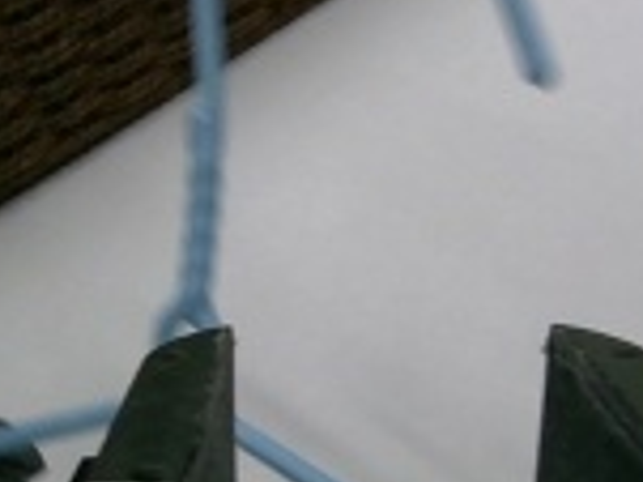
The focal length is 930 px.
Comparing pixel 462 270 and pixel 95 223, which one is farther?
pixel 95 223

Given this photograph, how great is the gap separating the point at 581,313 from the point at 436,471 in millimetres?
67

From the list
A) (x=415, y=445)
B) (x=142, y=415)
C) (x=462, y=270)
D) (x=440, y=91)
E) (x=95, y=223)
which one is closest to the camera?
(x=142, y=415)

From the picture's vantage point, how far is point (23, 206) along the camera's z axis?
0.35 metres

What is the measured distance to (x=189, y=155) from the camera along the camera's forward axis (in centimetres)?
35.2

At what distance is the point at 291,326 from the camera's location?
28.0 centimetres

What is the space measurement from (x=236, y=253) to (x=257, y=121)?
0.241ft

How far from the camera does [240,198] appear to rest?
329 mm

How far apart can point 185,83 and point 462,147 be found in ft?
0.39

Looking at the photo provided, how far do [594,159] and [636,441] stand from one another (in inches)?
9.74

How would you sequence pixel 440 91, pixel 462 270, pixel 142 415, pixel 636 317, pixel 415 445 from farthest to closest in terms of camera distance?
pixel 440 91 → pixel 462 270 → pixel 636 317 → pixel 415 445 → pixel 142 415

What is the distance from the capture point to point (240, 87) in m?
0.38

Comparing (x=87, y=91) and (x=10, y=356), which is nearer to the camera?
(x=10, y=356)

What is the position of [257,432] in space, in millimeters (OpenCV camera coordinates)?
(-17, 52, 245)

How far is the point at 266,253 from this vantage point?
0.30 metres

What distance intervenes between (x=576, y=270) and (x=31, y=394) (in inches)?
6.62

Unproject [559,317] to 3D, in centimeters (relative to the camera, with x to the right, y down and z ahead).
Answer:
(6.9, 2.2, 26.7)

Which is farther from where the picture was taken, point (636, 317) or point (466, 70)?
point (466, 70)

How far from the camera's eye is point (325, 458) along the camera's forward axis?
242 millimetres

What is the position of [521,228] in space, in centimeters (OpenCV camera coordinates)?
(6.3, -0.4, 29.6)

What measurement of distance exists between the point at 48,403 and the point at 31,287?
0.05 meters

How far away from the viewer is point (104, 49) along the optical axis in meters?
0.35

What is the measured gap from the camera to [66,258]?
1.050ft
